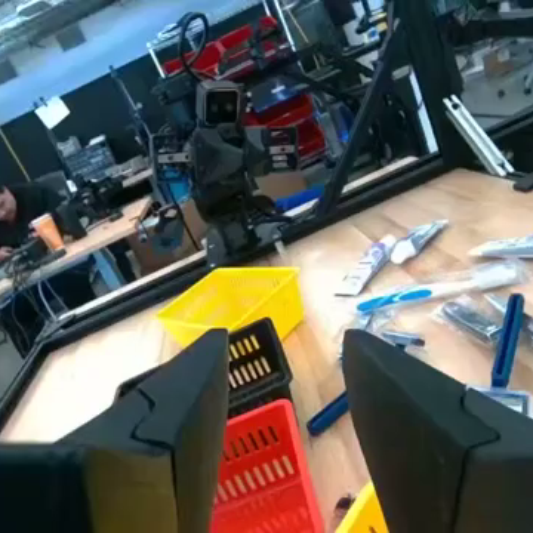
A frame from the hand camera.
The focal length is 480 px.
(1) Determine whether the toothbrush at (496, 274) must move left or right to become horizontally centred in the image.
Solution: left
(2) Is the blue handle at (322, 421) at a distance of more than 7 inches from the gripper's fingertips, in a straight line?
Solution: yes
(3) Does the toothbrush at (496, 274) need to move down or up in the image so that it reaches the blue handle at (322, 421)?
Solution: down
